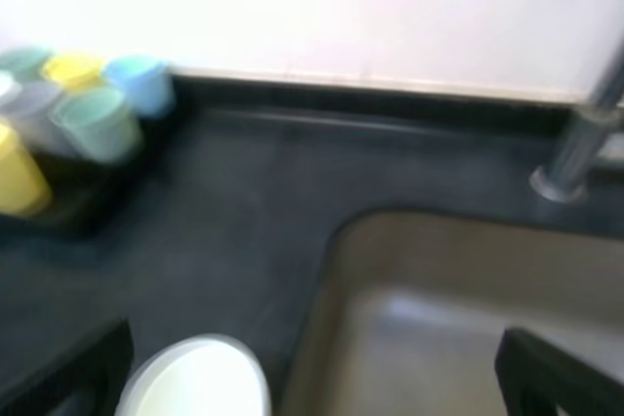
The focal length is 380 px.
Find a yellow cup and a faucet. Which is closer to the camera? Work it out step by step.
Yellow cup: at (72, 68), depth ≈ 47.0 cm
Faucet: at (557, 178), depth ≈ 36.9 cm
Depths: 36.9 < 47.0
Closer to the camera: faucet
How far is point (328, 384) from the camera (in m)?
0.300
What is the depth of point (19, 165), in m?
0.399
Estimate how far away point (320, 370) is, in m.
0.305
